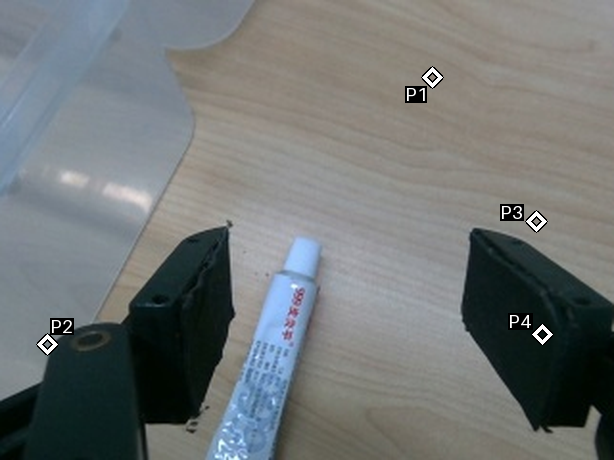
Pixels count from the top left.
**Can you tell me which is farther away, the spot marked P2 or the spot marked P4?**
spot marked P2

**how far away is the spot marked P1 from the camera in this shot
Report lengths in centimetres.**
22.7

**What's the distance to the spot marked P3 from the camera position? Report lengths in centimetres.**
20.1

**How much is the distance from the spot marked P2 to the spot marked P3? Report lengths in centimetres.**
24.0

